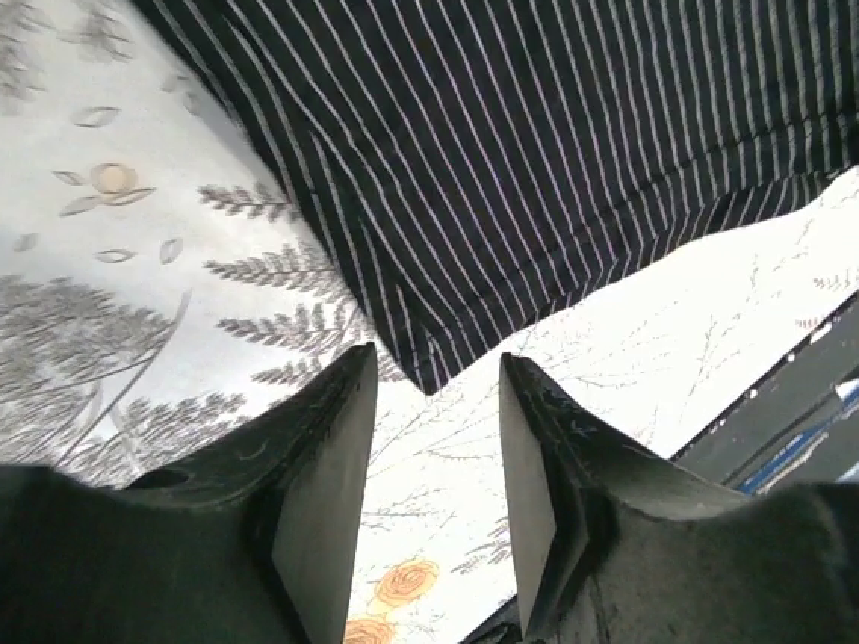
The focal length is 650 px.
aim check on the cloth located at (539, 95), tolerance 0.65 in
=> Nope.
